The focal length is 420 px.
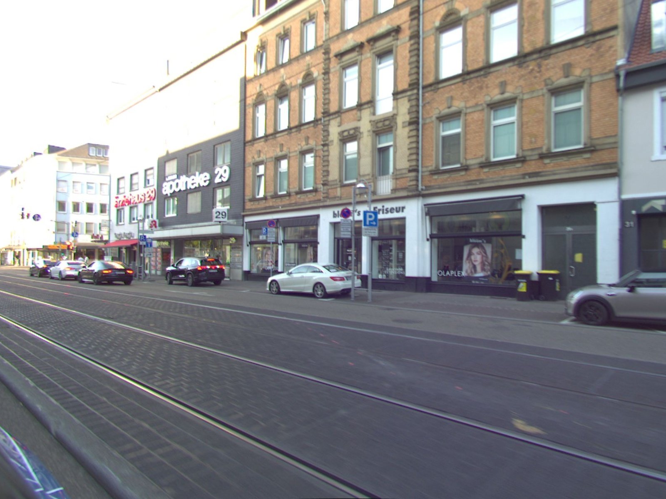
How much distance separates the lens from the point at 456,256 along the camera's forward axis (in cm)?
2339

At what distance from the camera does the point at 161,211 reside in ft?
119

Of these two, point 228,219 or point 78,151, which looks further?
point 78,151

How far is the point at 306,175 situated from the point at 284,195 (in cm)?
187

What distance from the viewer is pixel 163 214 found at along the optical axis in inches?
1413

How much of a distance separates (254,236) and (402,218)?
12.4 metres

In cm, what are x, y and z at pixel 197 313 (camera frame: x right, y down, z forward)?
(-359, 165, 1123)

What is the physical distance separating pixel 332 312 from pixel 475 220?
8.09 meters

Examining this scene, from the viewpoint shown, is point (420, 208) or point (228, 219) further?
point (228, 219)

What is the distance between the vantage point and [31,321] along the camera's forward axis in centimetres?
963

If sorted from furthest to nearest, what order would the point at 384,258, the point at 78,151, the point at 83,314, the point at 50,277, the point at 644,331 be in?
the point at 78,151, the point at 50,277, the point at 384,258, the point at 83,314, the point at 644,331

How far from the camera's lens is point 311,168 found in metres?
23.7

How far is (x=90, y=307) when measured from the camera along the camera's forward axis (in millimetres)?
12524

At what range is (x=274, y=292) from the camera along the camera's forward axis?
61.0 ft

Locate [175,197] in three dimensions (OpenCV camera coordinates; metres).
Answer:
(-12.78, -4.10, 34.34)

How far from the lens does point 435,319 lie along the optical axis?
36.9ft

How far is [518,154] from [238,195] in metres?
18.4

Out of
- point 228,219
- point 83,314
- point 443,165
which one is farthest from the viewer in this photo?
point 228,219

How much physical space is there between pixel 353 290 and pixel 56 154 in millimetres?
72714

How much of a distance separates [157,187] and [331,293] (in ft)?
86.0

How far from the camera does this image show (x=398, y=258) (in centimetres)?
2060

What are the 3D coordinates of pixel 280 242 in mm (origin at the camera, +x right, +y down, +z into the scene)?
(-3121, -387, 24971)
